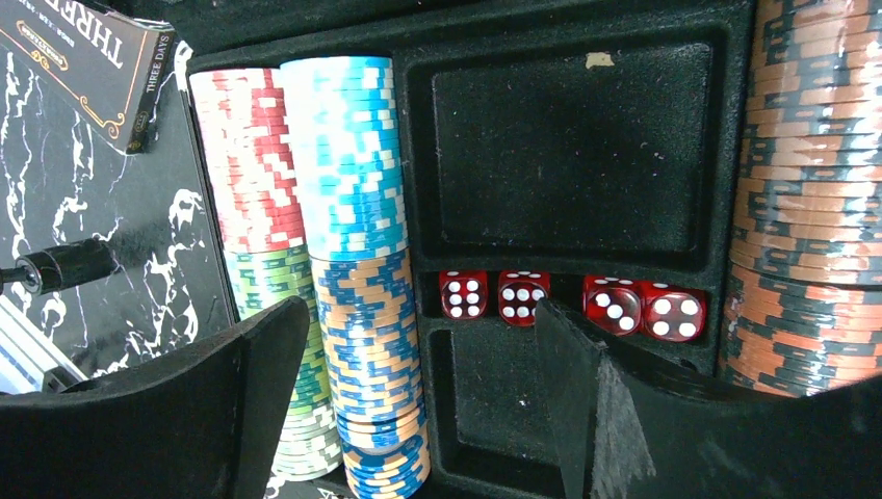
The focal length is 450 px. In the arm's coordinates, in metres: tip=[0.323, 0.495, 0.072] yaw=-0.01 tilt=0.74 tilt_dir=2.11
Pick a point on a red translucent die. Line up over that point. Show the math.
Red translucent die: at (524, 286)
Spot straight below the gripper: (444, 288)
Gap right in the image: about 0.029 m
Gap up in the image: about 0.004 m
Image right, in the arm's axes = (cos(yaw), sin(yaw)) = (cos(-0.01), sin(-0.01)) = (1.000, -0.010)
Image up, in the arm's axes = (-sin(yaw), cos(yaw)) = (0.010, 1.000)
Move = gap right * image right + gap up * image up = 0.029 * (1.000, -0.010) + 0.004 * (0.010, 1.000) = (0.029, 0.004) m
Goal = tip + move = (0.323, 0.495) + (0.029, 0.004) = (0.352, 0.499) m
Length of the move = sqrt(0.029^2 + 0.004^2) = 0.029 m
Lined up already (within 0.02 m)? 0.029 >= 0.02, so no
